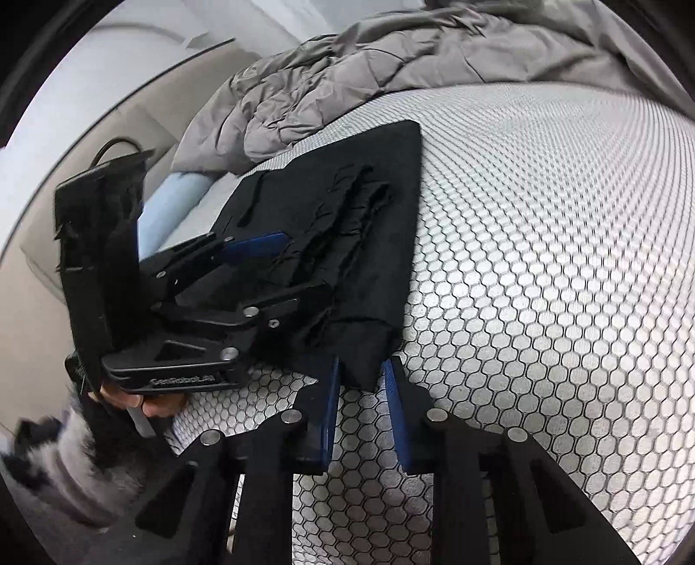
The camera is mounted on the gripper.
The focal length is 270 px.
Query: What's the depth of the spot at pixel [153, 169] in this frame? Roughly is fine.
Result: around 99 cm
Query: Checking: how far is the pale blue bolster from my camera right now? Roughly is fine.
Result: around 70 cm
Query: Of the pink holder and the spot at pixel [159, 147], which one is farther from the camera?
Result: I can't tell, because I don't see any pink holder.
